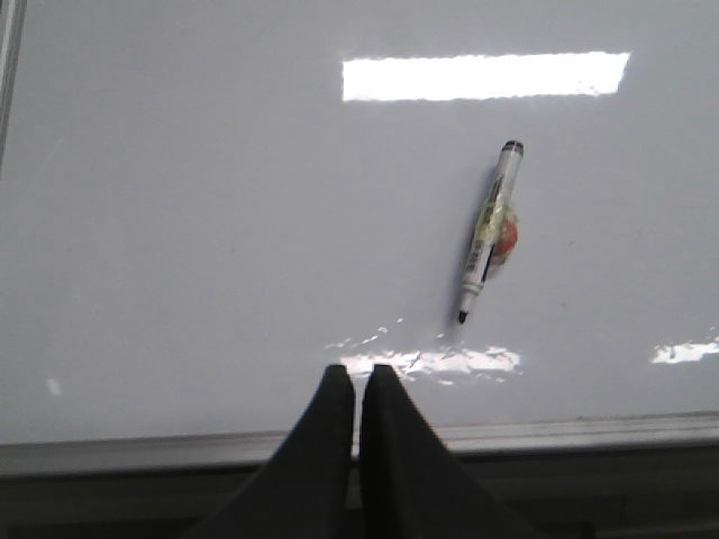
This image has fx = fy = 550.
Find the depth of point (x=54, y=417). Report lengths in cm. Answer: Approximately 33.5 centimetres.
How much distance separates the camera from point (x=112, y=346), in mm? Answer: Roughly 349 millimetres.
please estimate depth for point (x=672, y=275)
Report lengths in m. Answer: Roughly 0.394 metres from the viewpoint.
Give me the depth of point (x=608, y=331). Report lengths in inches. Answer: I'd say 14.9 inches.
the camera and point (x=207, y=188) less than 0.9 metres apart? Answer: yes
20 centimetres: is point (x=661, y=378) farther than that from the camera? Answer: yes
